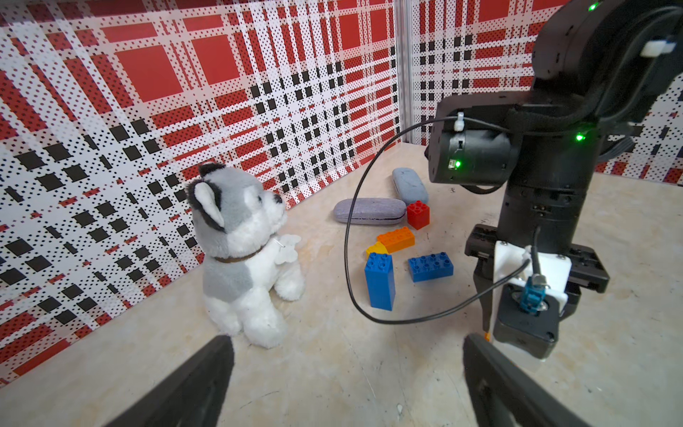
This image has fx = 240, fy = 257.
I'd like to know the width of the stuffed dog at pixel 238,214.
approx. 121 mm
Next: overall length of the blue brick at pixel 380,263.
approx. 81 mm
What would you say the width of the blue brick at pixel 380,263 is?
approx. 36 mm
